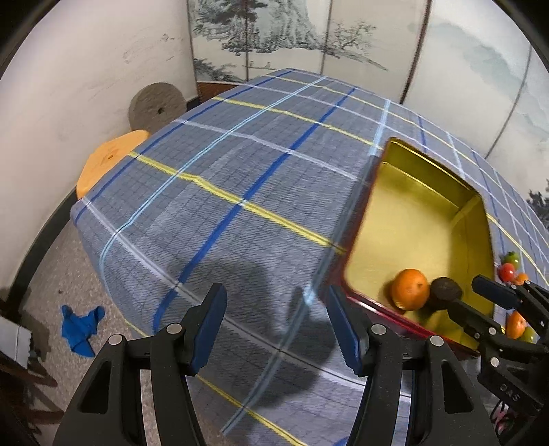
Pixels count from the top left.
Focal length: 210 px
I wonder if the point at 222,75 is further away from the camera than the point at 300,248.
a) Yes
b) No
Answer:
a)
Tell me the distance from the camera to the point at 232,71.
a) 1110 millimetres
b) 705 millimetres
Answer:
a)
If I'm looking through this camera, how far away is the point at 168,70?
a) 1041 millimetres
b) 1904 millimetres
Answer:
a)
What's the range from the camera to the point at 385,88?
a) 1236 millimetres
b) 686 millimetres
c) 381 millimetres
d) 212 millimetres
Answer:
b)
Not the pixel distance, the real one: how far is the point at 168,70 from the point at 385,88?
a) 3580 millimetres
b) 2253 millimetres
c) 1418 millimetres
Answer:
c)
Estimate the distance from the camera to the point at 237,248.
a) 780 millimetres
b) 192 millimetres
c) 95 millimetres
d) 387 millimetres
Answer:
b)
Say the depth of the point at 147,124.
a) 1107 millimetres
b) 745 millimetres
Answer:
a)
